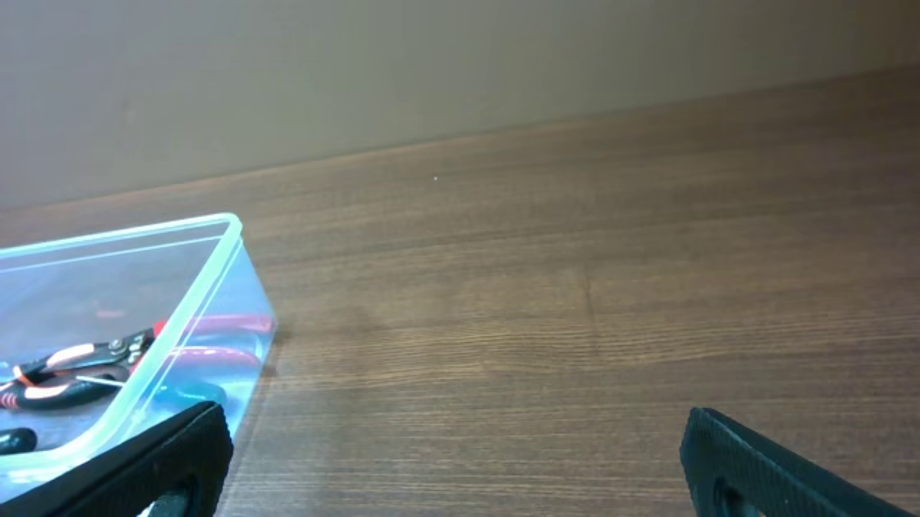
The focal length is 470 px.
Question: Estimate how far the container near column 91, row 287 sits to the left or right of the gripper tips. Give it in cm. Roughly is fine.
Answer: 29 centimeters to the left

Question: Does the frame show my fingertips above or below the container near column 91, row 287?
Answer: below

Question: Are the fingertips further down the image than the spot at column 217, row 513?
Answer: no

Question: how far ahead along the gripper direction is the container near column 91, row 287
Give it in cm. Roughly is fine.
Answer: 25 centimeters

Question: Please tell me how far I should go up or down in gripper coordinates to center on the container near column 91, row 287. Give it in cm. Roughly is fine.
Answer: 10 centimeters down

